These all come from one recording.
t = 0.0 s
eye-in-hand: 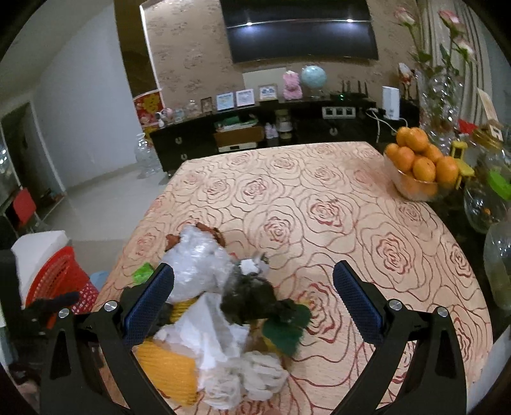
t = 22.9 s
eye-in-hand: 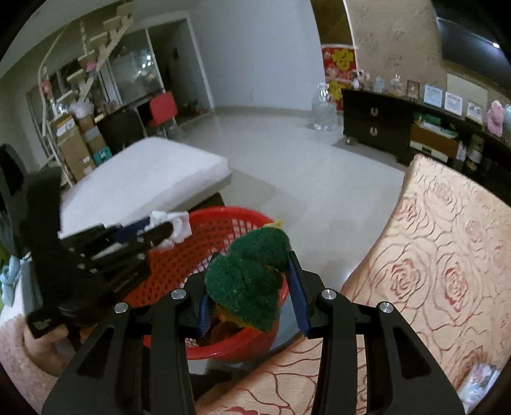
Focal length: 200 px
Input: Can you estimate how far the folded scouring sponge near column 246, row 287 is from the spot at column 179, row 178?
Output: ~42.9 cm
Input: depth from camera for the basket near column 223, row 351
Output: ~12.1 cm
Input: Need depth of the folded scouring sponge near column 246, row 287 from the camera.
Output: ~9.0 cm
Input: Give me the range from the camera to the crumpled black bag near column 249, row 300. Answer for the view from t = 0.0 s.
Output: ~16.7 cm
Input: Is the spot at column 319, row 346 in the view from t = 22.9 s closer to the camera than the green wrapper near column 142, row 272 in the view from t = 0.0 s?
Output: yep
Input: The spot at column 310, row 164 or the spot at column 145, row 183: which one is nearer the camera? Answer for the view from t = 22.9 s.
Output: the spot at column 145, row 183
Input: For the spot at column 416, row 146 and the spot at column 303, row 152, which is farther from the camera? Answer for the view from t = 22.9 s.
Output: the spot at column 303, row 152
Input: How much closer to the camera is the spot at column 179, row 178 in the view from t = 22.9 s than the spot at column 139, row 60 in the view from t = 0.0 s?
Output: 77.3 cm
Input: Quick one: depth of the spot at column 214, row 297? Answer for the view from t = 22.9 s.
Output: ~8.4 cm
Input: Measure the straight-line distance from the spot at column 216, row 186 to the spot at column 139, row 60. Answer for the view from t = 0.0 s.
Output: ~187.0 cm
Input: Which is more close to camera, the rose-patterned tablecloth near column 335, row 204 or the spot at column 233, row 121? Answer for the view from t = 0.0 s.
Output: the rose-patterned tablecloth near column 335, row 204
